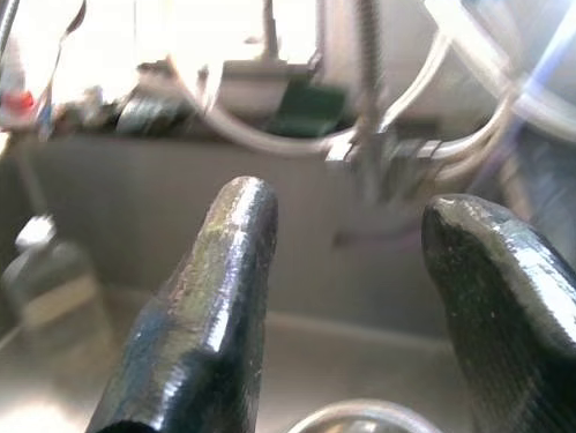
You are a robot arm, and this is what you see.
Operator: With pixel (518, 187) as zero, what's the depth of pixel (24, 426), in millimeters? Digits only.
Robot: 150
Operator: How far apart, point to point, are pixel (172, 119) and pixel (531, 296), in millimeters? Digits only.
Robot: 475
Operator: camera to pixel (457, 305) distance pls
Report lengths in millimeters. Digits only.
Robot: 83
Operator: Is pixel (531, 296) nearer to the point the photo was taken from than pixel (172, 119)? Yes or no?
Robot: Yes.
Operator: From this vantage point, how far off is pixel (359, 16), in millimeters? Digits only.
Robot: 270
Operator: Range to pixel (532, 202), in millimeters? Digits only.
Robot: 301
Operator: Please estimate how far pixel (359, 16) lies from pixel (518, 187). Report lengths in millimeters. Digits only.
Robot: 162
